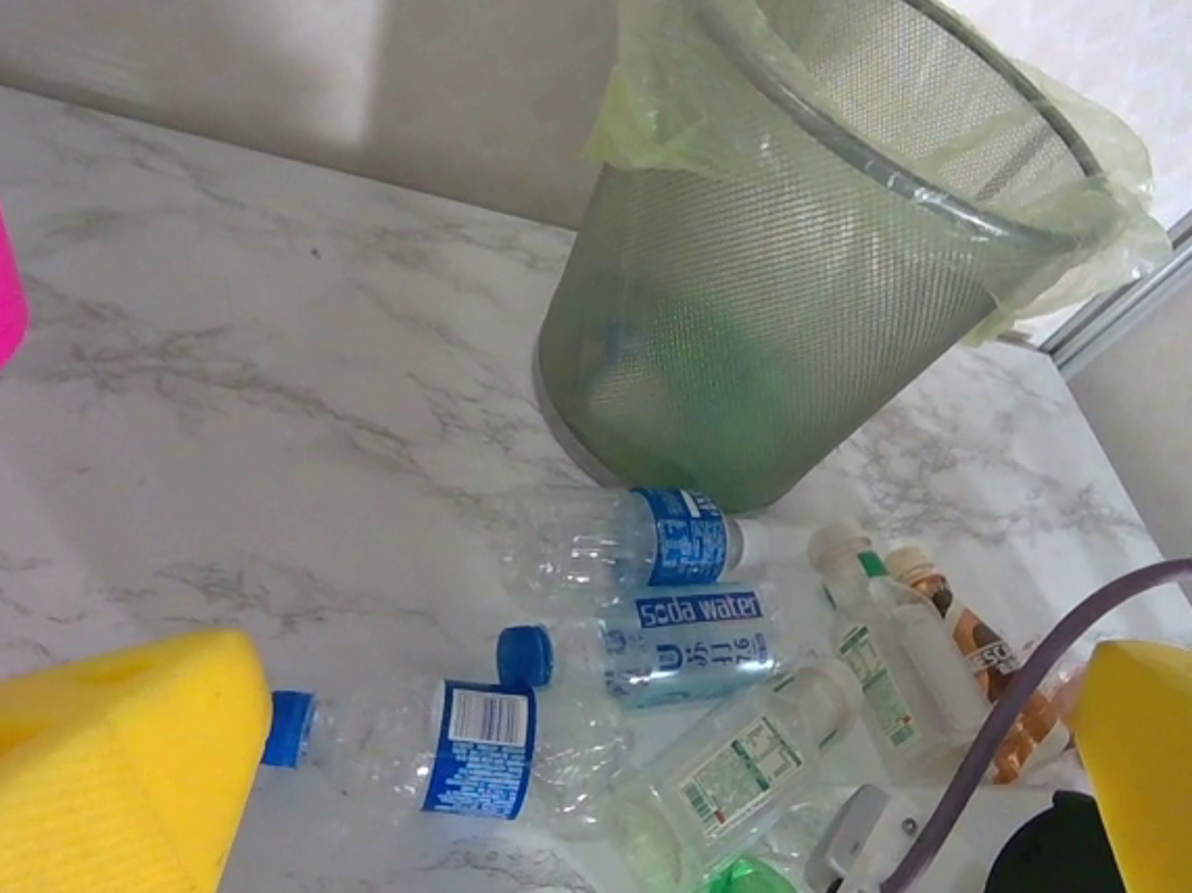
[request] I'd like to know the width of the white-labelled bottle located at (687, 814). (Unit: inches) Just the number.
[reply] 2.2
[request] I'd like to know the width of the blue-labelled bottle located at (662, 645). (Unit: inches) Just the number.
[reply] 2.4
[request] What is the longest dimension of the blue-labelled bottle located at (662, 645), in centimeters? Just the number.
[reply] 15.3
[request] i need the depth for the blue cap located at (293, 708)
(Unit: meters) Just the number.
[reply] 0.342
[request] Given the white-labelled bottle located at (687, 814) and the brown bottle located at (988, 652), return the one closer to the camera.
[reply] white-labelled bottle
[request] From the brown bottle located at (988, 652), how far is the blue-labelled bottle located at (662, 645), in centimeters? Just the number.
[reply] 23.4
